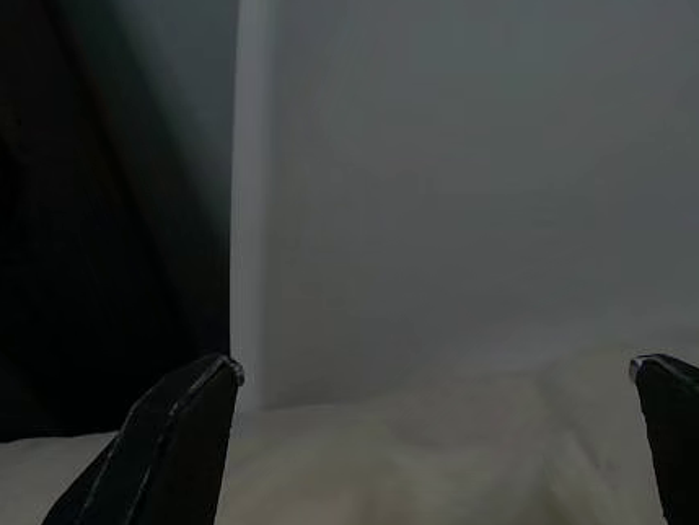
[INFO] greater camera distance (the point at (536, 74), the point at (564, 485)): the point at (536, 74)
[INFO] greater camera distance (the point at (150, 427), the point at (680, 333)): the point at (680, 333)
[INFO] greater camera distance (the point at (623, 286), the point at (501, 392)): the point at (623, 286)
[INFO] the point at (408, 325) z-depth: 42.3 centimetres
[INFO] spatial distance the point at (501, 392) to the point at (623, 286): 13.3 centimetres
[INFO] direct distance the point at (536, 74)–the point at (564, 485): 22.5 centimetres
